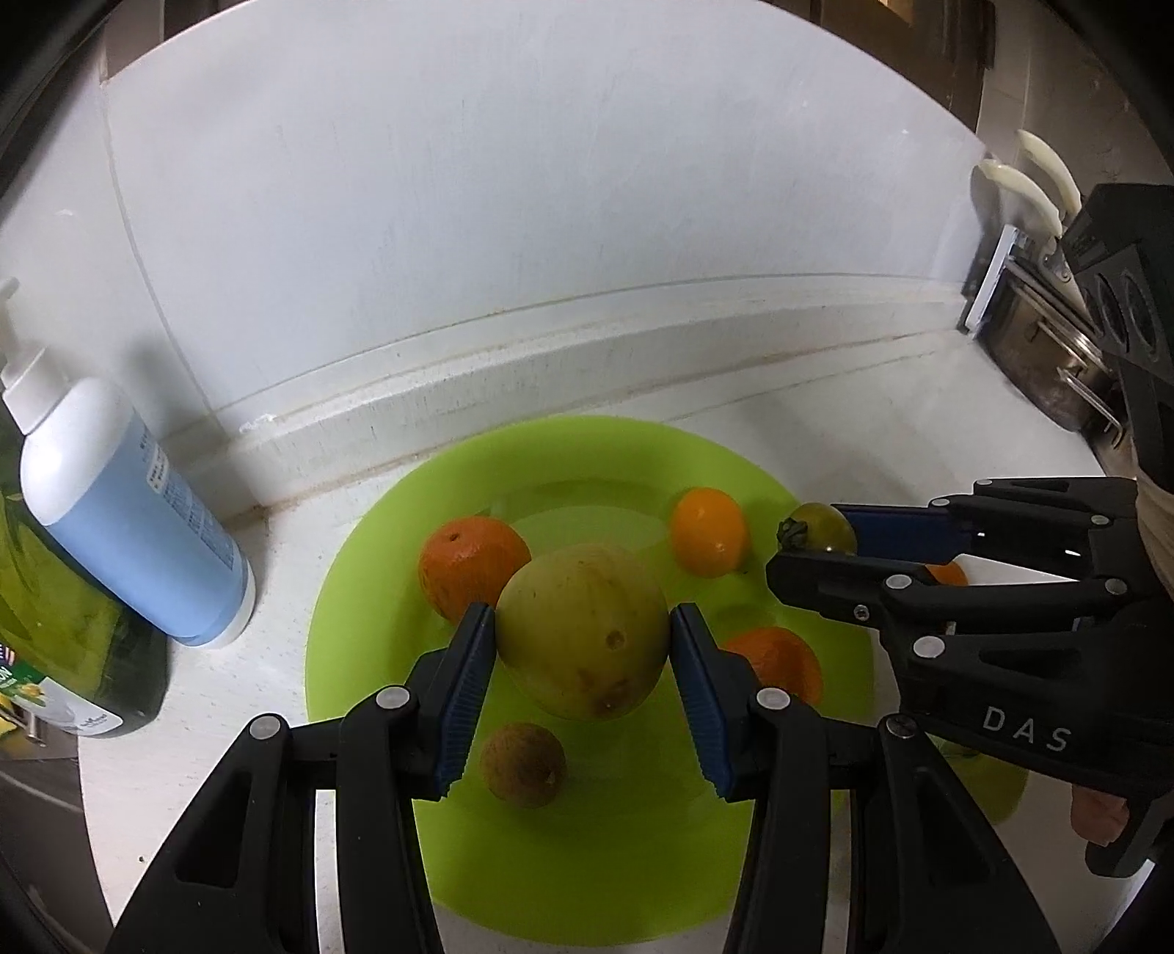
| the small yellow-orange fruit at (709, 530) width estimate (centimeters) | 3.2 |
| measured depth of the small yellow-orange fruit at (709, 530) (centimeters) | 16.7 |
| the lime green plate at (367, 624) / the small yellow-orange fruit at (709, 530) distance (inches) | 5.4 |
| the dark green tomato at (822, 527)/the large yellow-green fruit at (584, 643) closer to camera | large yellow-green fruit |
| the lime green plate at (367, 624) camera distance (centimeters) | 15.4 |
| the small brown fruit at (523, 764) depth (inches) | 4.5 |
